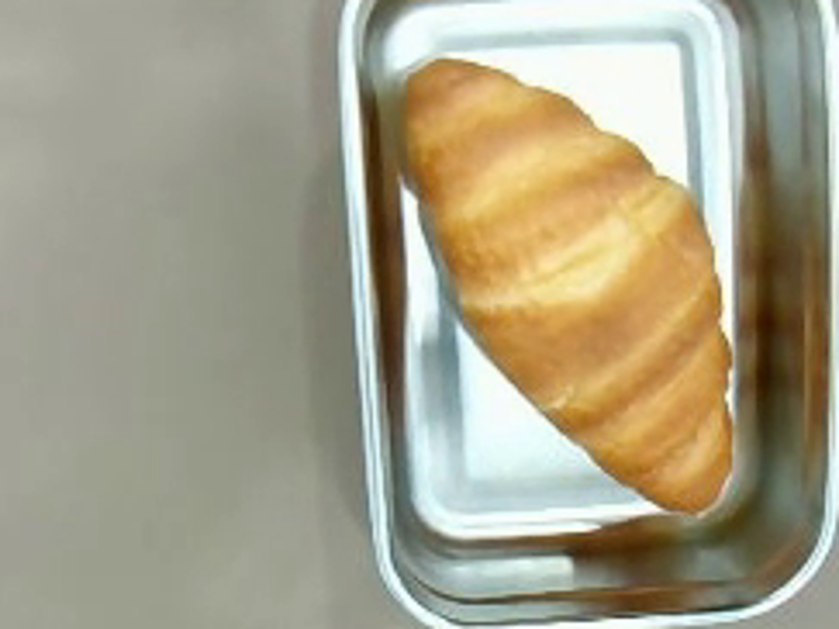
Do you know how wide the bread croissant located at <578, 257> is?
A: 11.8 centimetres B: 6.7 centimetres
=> B: 6.7 centimetres
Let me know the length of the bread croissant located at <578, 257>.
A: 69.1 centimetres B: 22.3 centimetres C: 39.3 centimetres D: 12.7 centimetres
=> D: 12.7 centimetres
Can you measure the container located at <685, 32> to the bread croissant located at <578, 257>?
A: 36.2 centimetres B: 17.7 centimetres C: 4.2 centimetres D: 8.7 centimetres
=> D: 8.7 centimetres
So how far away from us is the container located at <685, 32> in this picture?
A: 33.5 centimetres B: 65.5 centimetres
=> A: 33.5 centimetres
